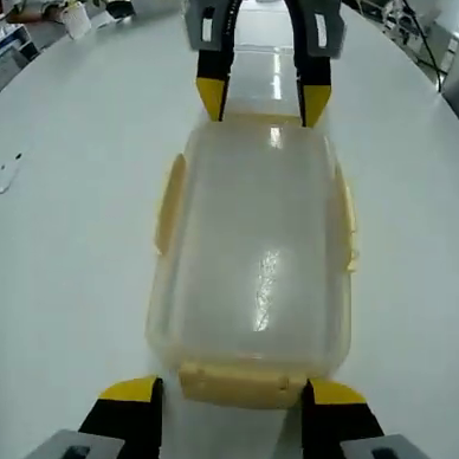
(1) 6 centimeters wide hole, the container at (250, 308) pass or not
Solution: No.
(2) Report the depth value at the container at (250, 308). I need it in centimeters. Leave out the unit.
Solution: 13.4
